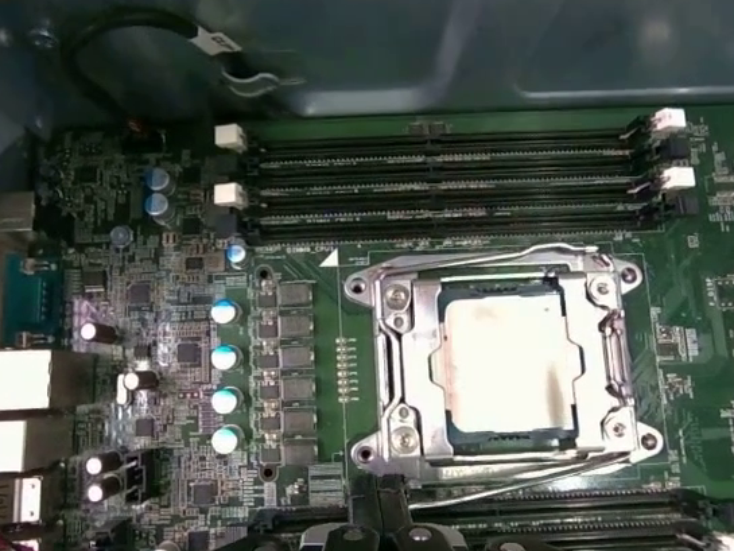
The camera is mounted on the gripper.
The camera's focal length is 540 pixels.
Question: For this image, determine the depth of the cpu at x=509, y=367. (Unit: centimetres)
Answer: 17.5

Question: Find the distance between the spot at pixel x=465, y=82 and the camera. (Unit: centimetres)
Answer: 18.4

Question: Give the depth of the spot at pixel x=486, y=515 relative to the camera. (Unit: centimetres)
Answer: 17.1

